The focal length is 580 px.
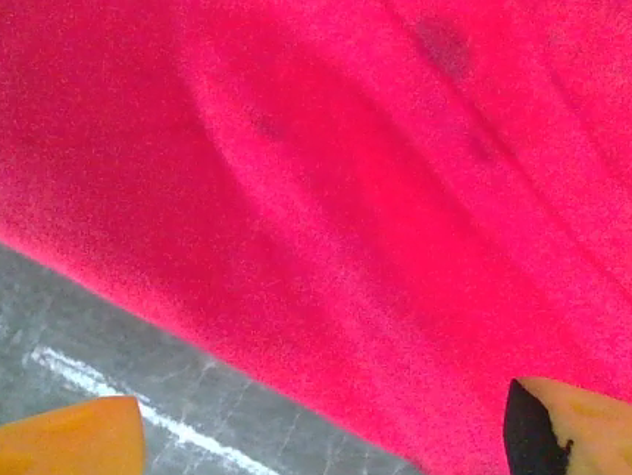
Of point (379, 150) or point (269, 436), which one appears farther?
point (269, 436)

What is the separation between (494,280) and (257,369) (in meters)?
0.065

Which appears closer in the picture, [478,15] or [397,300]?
[478,15]

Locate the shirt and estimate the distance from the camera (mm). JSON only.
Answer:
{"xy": [366, 61], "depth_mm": 124}

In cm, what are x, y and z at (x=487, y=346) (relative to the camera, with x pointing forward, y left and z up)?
(15.9, -4.6, -2.9)

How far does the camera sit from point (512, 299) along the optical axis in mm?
155

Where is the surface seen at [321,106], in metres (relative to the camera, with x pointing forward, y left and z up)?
(0.125, -0.001, 0.029)

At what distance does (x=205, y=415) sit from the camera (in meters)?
0.147

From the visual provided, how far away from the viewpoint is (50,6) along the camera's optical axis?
0.106 m

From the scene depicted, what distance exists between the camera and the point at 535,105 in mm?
138

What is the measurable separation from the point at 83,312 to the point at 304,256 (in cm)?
5.1

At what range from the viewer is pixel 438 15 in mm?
124

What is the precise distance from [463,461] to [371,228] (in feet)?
0.269

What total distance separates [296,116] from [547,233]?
0.245 ft

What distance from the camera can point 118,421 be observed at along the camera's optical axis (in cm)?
8.6

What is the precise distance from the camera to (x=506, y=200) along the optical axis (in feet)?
0.473

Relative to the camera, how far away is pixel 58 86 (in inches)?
4.37

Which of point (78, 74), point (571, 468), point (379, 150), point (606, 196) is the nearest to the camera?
point (571, 468)
